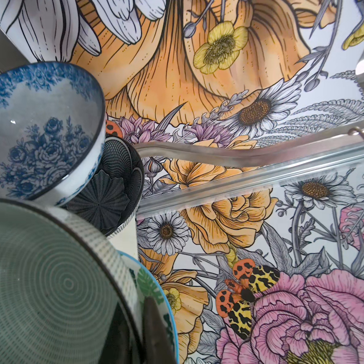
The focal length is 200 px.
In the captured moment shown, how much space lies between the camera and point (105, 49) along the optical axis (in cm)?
24.4

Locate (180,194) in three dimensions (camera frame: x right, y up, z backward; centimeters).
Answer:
(-0.8, -3.4, -58.3)

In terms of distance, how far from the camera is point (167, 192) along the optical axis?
586mm

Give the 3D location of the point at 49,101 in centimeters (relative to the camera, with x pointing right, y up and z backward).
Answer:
(-11.2, 6.5, -15.6)

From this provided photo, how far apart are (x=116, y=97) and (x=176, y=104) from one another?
0.097 meters

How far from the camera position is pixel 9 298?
9.0cm

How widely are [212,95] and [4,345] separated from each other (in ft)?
1.179

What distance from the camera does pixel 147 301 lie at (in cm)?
8.5

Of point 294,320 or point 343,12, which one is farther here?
point 294,320

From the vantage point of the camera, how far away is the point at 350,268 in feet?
1.576

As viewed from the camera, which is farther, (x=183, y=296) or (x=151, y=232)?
(x=151, y=232)

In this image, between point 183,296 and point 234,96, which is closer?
point 234,96

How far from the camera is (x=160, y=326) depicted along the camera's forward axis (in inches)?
2.80

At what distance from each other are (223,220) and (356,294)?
0.265 m

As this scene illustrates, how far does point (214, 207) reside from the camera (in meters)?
0.581

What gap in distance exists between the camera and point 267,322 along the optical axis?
0.457 metres

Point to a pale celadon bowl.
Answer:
(15, 283)

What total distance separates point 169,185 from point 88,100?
1.393 ft
